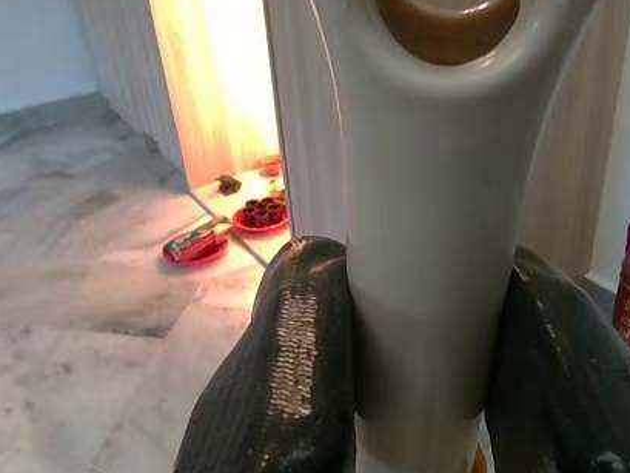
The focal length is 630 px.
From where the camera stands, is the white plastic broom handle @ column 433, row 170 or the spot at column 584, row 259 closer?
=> white plastic broom handle @ column 433, row 170
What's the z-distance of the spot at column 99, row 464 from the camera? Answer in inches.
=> 40.9
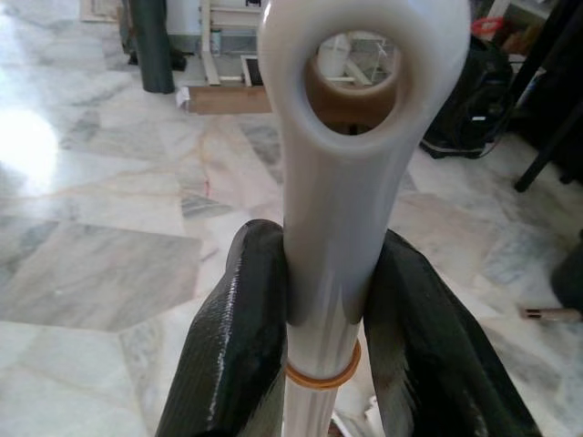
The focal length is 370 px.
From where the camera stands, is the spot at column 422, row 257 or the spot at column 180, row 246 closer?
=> spot at column 422, row 257
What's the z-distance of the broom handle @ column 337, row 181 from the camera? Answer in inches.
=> 2.4
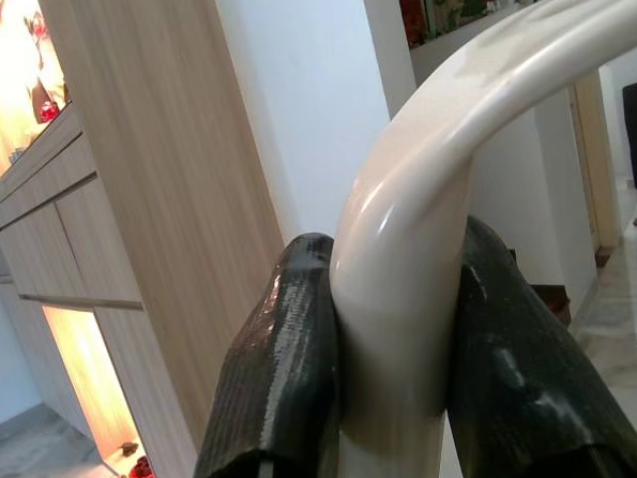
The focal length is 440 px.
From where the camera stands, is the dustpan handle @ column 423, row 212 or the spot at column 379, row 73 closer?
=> dustpan handle @ column 423, row 212
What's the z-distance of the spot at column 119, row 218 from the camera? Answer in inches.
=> 36.5
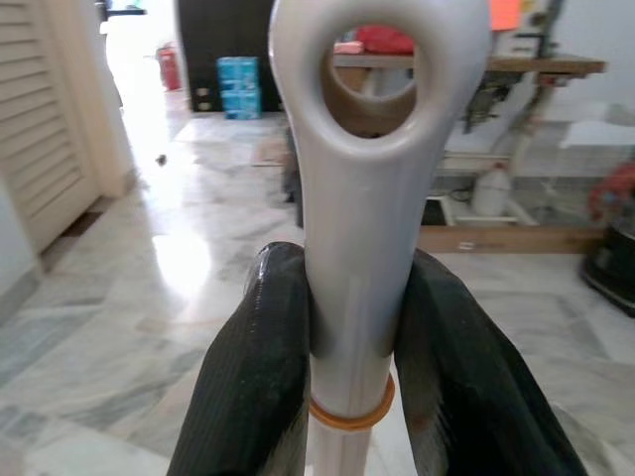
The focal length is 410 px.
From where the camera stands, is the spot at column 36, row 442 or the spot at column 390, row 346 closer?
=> spot at column 390, row 346
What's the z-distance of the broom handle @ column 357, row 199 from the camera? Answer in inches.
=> 2.5
